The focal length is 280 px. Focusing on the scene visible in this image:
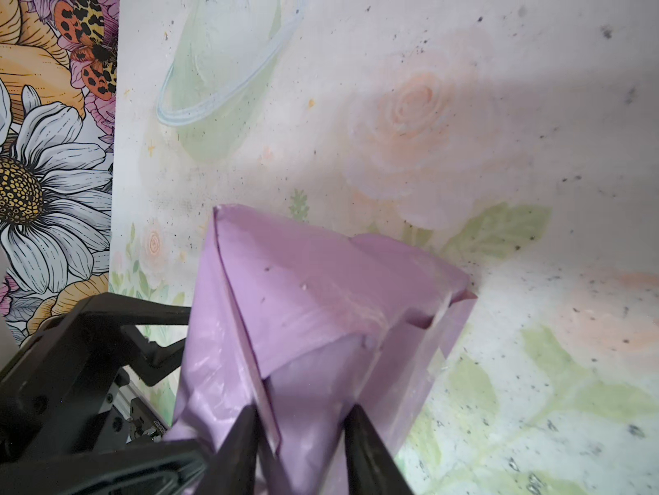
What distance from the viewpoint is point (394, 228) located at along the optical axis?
0.199 metres

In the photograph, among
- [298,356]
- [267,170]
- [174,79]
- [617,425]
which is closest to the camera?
[298,356]

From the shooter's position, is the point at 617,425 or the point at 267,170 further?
the point at 267,170

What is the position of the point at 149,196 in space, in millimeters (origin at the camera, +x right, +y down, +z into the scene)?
(-276, -72, 400)

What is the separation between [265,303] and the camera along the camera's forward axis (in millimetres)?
87

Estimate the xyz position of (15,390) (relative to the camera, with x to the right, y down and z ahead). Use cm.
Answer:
(-13.7, 5.8, 10.4)

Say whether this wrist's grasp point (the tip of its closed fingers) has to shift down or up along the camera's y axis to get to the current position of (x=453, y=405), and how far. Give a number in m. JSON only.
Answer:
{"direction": "down", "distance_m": 0.037}

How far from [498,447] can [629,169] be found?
148 mm

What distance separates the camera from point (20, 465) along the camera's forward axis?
0.262 ft

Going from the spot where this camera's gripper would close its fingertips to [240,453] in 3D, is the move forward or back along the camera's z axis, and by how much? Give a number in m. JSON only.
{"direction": "back", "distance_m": 0.025}

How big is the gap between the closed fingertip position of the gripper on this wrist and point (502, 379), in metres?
0.132

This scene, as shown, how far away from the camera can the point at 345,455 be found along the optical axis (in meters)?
0.083

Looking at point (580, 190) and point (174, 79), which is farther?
point (174, 79)

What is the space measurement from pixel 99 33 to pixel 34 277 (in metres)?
0.436

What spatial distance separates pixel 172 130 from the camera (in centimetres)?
36.2

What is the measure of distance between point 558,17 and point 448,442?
22.8 centimetres

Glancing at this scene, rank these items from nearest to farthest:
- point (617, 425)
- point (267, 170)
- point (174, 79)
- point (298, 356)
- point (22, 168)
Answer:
point (298, 356) < point (617, 425) < point (267, 170) < point (174, 79) < point (22, 168)

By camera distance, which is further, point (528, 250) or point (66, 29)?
point (66, 29)

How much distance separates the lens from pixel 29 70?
417 mm

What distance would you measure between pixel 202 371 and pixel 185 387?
1.6 cm

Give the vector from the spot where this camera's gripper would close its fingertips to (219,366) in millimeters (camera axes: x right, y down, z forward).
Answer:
(-30, -14, 7)

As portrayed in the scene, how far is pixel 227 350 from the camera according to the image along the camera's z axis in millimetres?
94

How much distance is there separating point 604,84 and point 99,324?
285 mm

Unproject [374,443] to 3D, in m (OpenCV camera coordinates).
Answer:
(0.012, 0.049, 0.072)

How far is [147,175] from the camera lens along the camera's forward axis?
404 mm

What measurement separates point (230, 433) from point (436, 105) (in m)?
0.199

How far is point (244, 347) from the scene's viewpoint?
0.289 ft
